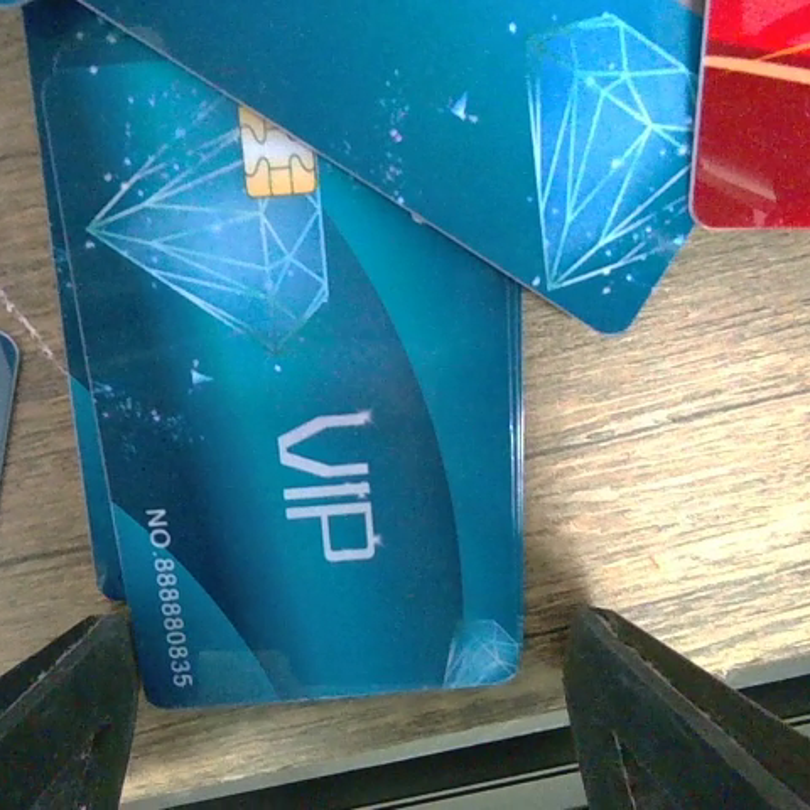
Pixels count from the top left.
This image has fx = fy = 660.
Is the blue card at pixel <304, 361> at a distance of at most 10 centimetres from the gripper's fingertips, in a straight line? Yes or no?
Yes.
If the red card at pixel <788, 110> were picked up and set down at the blue card at pixel <304, 361>, which way would it have moved across the image: left or right?
Left.
Taking the red card at pixel <788, 110> as the starting point, is the blue card at pixel <304, 361> up or down in the frame?
Down.
